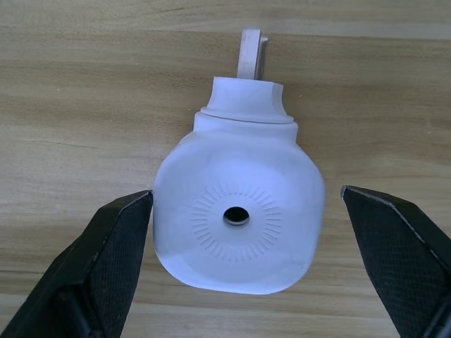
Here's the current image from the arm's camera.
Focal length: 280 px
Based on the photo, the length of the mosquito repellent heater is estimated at 9 cm.
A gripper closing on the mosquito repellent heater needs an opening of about 5 cm.
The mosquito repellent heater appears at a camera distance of 9 cm.
